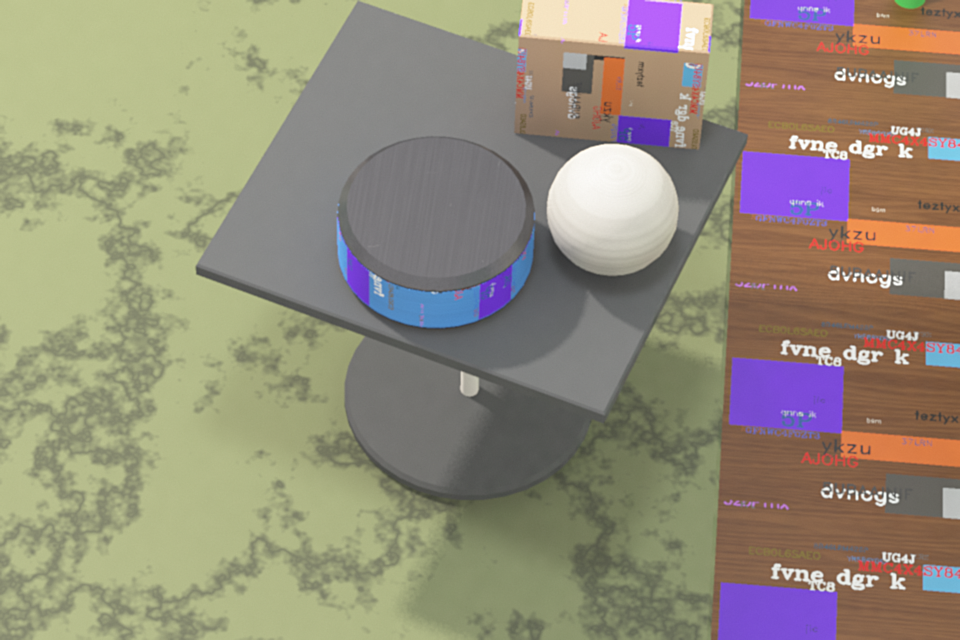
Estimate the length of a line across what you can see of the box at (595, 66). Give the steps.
Real size ≈ 8.2 cm
Edges: (518, 60), (706, 76)
Size in pixels = √((706 − 518)² + (76 − 60)²) = 189 px
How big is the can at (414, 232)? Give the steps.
Real size ≈ 8.3 cm
Edges: (338, 232), (533, 232)
Size in pixels = 533 − 338 = 195 px
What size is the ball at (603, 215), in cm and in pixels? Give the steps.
Real size ≈ 5.6 cm
Edges: (560, 248), (664, 170)
Size in pixels = √((664 − 560)² + (248 − 170)²) = 130 px
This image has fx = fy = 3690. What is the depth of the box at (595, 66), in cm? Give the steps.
Distance from the camera = focal length × real size ÷ size in pixels = 3690 × 8.2 ÷ 189 = 160.1 cm
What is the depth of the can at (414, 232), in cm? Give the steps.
Distance from the camera = focal length × real size ÷ size in pixels = 3690 × 8.3 ÷ 195 = 157.1 cm
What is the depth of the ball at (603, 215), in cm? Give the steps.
Distance from the camera = focal length × real size ÷ size in pixels = 3690 × 5.6 ÷ 130 = 159.0 cm
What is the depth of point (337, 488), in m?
1.722
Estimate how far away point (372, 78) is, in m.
1.672
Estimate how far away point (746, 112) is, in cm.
305.8
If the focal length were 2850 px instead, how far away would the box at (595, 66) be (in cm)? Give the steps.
Distance from the camera = focal length × real size ÷ size in pixels = 2850 × 8.2 ÷ 189 = 123.7 cm
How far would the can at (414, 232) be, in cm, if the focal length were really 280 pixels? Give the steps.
Distance from the camera = focal length × real size ÷ size in pixels = 280 × 8.3 ÷ 195 = 11.9 cm
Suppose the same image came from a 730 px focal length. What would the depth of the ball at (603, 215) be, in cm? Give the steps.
Distance from the camera = focal length × real size ÷ size in pixels = 730 × 5.6 ÷ 130 = 31.4 cm
